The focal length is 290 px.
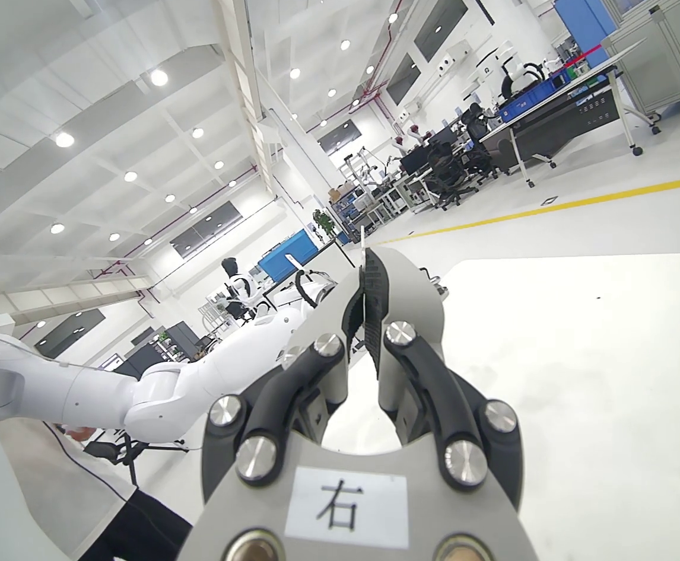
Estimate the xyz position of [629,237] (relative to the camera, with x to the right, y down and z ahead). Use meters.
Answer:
(1.553, -0.227, 1.356)

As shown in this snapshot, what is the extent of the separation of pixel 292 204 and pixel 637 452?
7.009 metres

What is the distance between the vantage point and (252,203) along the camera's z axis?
22.289ft

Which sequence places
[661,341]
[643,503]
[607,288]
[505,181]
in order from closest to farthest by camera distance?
[643,503]
[661,341]
[607,288]
[505,181]

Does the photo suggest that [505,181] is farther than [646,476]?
Yes

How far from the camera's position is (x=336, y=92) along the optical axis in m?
6.131

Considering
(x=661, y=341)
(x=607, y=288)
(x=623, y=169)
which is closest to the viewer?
(x=661, y=341)

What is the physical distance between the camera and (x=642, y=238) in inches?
50.96

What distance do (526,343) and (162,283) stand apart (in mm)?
7465

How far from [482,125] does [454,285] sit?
13.792ft

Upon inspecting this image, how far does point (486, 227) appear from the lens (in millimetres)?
2896

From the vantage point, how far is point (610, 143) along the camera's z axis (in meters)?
2.340

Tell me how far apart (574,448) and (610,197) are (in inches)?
91.66

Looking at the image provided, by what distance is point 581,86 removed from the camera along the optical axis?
6.618 ft

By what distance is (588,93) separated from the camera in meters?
2.001

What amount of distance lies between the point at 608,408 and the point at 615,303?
0.155 meters

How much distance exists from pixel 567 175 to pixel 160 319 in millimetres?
7676

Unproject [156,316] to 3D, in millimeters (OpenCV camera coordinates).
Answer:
(-4148, 825, 6473)

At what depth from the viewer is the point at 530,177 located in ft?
10.409

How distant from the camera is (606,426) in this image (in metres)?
0.247

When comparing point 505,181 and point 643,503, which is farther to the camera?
point 505,181

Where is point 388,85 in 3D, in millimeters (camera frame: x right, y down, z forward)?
(1233, -4856, 6585)

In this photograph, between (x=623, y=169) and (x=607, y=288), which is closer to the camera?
(x=607, y=288)
